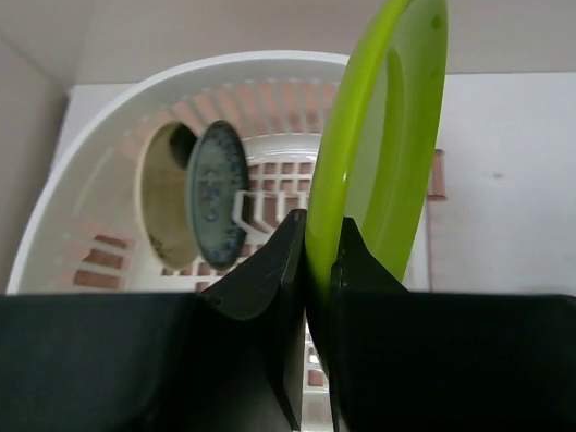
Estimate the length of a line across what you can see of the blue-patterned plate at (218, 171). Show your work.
Physical size ≈ 13.9 cm
Edges: (217, 122), (217, 268)
Size in pixels = 268 - 122 = 146 px
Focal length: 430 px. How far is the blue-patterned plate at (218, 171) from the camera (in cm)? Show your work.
Distance from the camera = focal length · physical size / size in pixels = 430 · 13.9 / 146 = 40.9 cm
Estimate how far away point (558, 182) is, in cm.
50.8
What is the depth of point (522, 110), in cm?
54.6
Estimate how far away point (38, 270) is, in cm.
35.2
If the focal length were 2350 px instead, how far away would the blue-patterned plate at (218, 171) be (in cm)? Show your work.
Distance from the camera = focal length · physical size / size in pixels = 2350 · 13.9 / 146 = 223.7 cm
